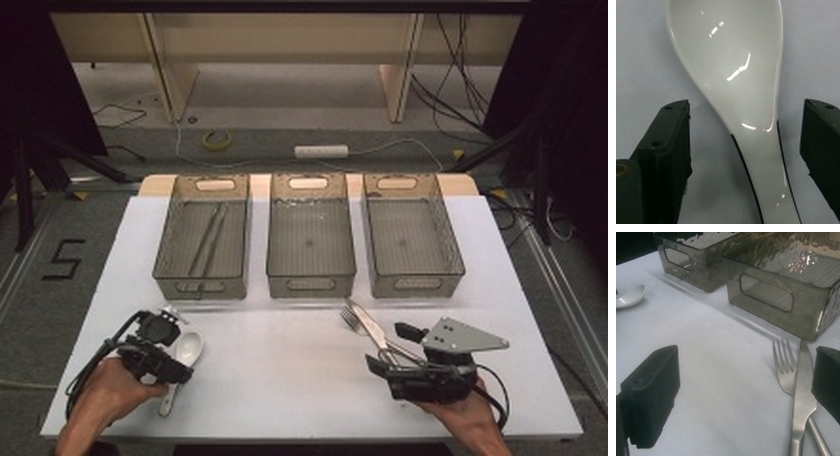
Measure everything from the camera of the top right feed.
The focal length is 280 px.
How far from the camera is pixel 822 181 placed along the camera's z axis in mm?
84

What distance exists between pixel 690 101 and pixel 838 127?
0.062 metres

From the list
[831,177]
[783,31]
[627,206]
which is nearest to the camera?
[627,206]

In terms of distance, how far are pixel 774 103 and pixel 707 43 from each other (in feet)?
0.102

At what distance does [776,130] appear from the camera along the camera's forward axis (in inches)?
3.84

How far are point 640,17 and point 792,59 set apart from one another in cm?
6.7

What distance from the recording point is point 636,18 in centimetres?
11.4

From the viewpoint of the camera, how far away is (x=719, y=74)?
9.5 centimetres

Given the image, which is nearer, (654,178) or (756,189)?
(654,178)

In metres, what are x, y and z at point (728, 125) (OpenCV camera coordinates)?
(0.000, 0.005, 0.096)

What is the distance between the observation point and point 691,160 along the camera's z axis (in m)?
0.120

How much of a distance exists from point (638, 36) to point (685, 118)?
50mm

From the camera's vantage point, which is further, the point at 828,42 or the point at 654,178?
the point at 828,42

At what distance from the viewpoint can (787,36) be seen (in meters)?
0.117

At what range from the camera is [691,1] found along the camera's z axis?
0.091 m

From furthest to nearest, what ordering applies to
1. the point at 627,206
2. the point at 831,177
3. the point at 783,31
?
the point at 783,31
the point at 831,177
the point at 627,206

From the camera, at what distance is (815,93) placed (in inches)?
4.70

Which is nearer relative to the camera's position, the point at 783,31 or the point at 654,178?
the point at 654,178

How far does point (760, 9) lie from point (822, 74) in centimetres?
4.4

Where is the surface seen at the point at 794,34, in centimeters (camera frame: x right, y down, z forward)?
(2.9, -3.3, 11.7)

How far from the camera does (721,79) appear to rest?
0.311 feet

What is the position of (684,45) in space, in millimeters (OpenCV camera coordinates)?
(-15, -23, 93)

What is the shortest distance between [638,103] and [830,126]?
0.254ft
